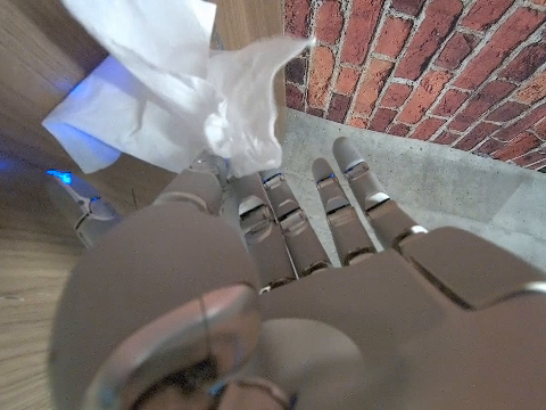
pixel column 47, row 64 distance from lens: 14 centimetres
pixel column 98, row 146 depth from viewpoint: 17 centimetres
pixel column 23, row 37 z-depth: 13 centimetres
